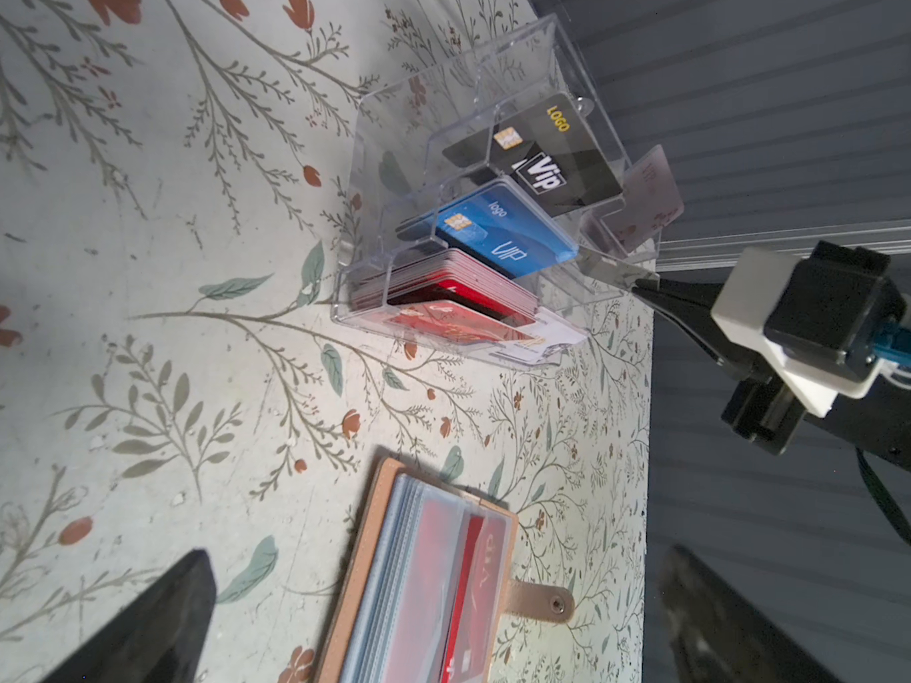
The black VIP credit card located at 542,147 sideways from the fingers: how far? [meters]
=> Right by 0.049 m.
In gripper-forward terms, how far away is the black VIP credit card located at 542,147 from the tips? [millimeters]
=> 138 mm.
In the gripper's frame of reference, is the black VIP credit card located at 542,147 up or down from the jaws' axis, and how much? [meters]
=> Up by 0.062 m.
